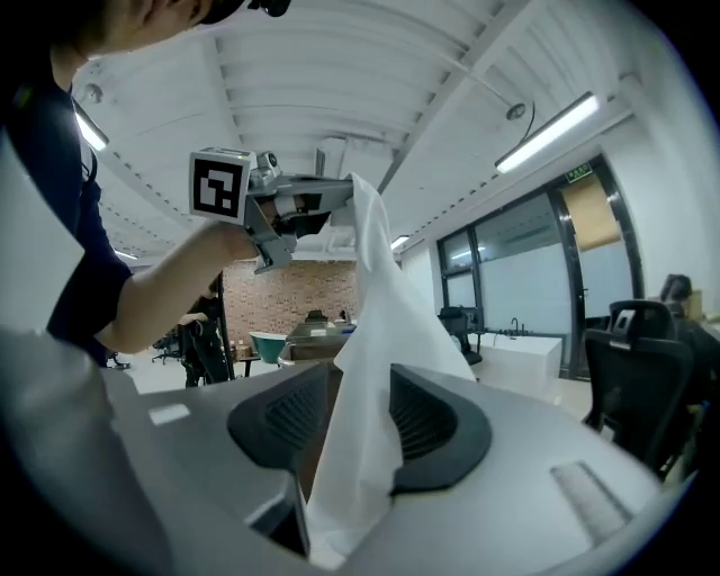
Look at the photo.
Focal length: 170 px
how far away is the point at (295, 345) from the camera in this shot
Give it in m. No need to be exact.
Roughly 0.72m.
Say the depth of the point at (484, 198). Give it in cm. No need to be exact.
Roughly 216cm.
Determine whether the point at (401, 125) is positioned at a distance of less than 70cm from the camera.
No.
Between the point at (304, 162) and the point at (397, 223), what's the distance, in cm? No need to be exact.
Roughly 230cm.
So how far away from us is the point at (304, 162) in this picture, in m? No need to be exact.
Roughly 1.71m.
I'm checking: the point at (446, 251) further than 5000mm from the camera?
No.
